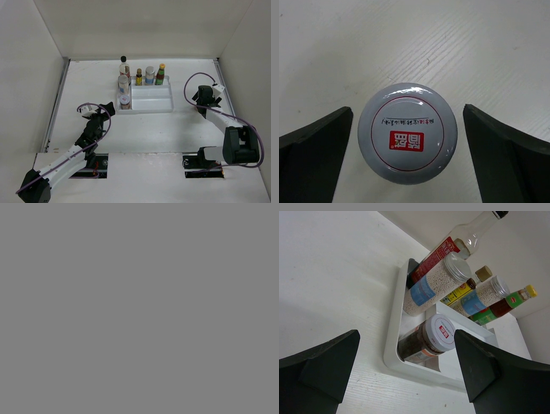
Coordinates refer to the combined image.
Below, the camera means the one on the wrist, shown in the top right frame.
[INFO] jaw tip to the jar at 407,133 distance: 2.8 cm.
